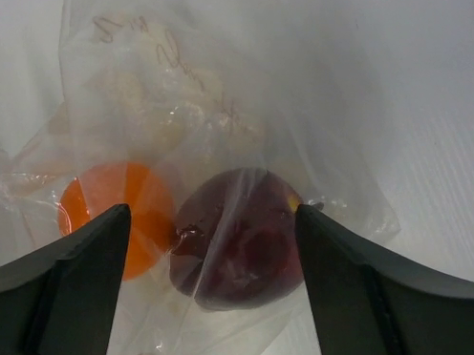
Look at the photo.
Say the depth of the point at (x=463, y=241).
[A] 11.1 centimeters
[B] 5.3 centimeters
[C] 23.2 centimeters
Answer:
C
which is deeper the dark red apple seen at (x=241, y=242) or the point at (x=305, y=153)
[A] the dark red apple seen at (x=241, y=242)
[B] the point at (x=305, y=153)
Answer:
B
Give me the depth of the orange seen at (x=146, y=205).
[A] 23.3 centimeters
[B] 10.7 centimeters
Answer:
A
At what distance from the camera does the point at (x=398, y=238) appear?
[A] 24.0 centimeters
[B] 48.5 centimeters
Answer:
A
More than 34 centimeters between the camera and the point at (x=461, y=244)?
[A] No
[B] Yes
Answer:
A
